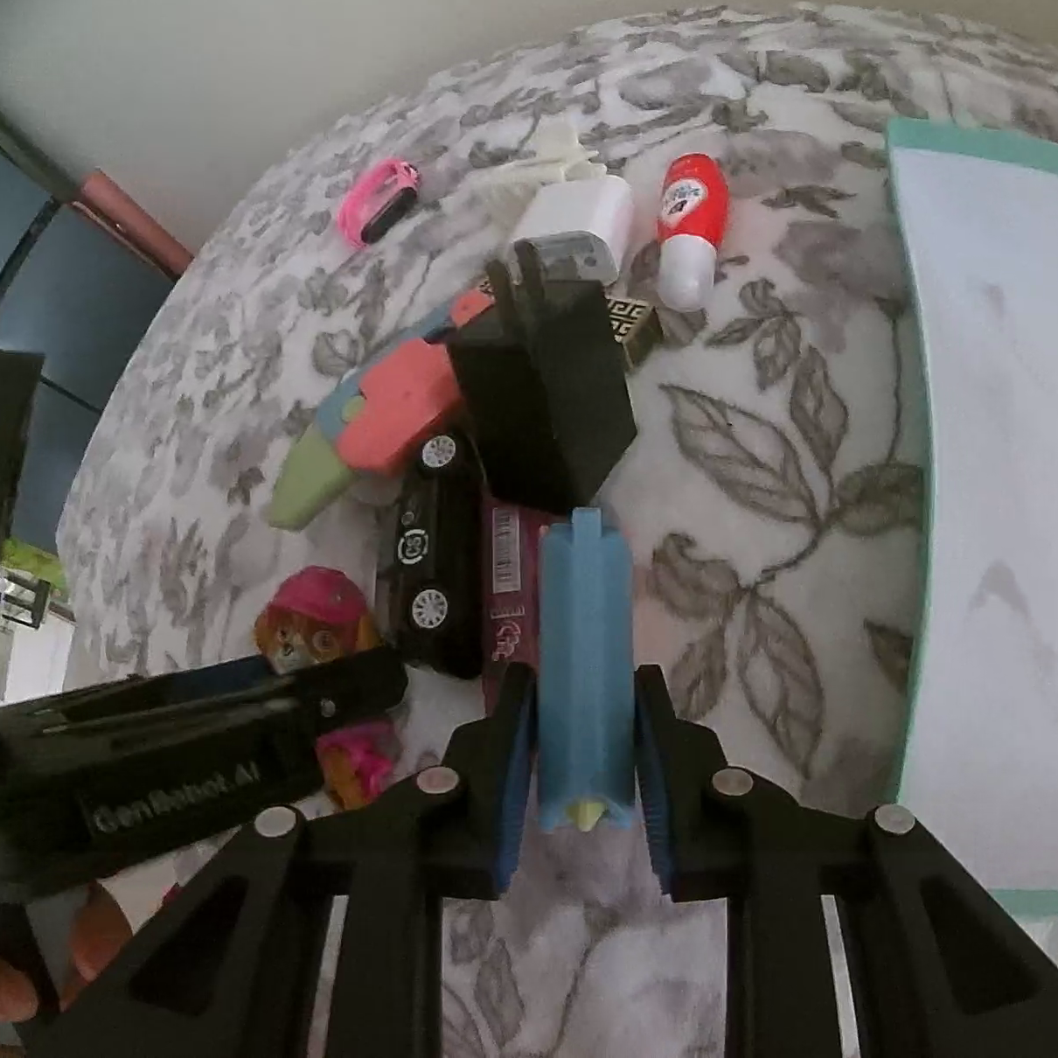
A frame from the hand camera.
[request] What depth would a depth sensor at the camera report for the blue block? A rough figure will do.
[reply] 11 centimeters
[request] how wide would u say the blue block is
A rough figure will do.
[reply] 2 centimeters
